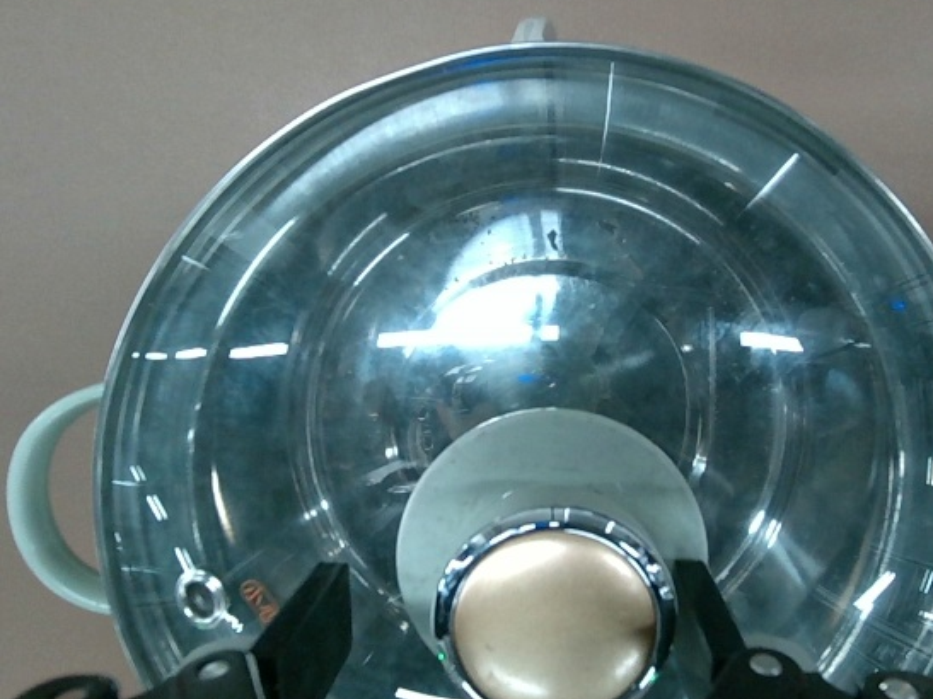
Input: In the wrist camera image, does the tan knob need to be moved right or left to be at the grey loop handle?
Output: left
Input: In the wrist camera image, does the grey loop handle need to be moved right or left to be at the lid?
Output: right
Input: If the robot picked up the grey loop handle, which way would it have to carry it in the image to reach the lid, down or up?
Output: up
